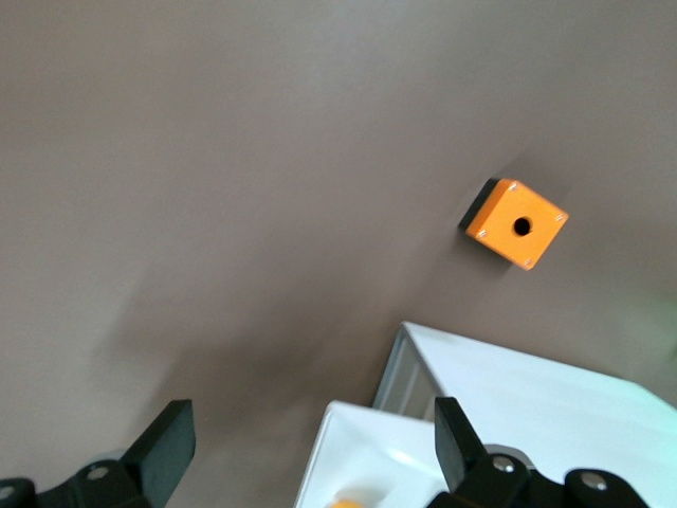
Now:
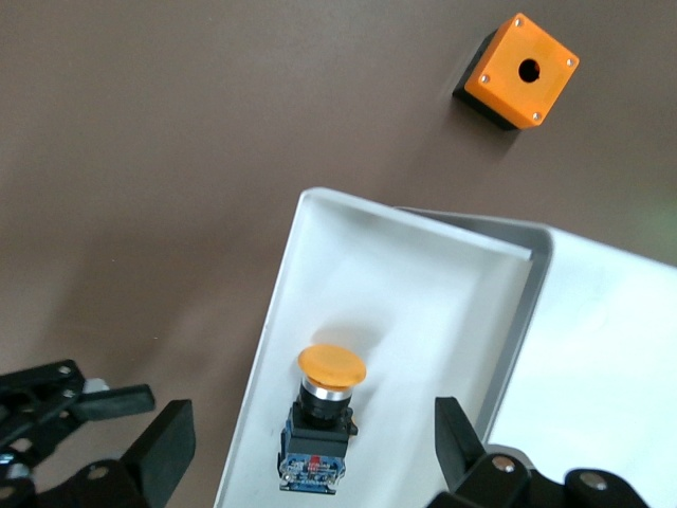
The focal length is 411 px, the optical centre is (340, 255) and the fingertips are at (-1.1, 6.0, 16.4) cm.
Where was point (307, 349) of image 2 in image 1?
[330, 505]
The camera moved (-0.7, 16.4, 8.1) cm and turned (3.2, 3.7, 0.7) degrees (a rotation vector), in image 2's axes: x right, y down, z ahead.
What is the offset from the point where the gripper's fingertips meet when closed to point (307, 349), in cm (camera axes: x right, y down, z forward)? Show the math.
Match in image 1: (330, 505)
Lens distortion: small
Corrected for the turn = (330, 505) rotated by (-3.2, -3.7, -0.7) degrees = (306, 539)
Parallax in y = 539 - 349 = 190 px
Pixels from centre = 539 - 255 = 284 px
Depth = (focal length · move down - pixels from centre · move ahead) / parallax = (411 · 16.4 - 284 · 8.1) / 190 = (6740.4 - 2300.4) / 190 = 4440 / 190 = 23.4 cm
Right of the camera = (x - centre x) · depth / focal length = (307 - 340) · 23.4 / 411 = -1.9 cm
Down from the camera = (y - centre y) · depth / focal length = (349 - 255) · 23.4 / 411 = 5.4 cm
From the fingertips = (right, down, depth) - fingertips = (-1.9, 5.4, 23.4) - (-1.1, 6.0, 16.4) = (-0.8, -0.6, 7.0) cm
Between the fingers? no
